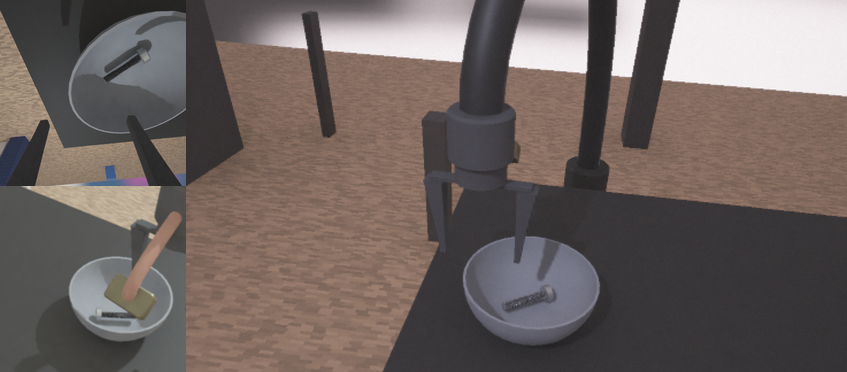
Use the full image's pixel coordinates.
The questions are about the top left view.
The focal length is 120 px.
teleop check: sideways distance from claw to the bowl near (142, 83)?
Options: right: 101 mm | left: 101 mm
right: 101 mm
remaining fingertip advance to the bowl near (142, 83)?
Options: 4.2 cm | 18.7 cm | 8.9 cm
8.9 cm
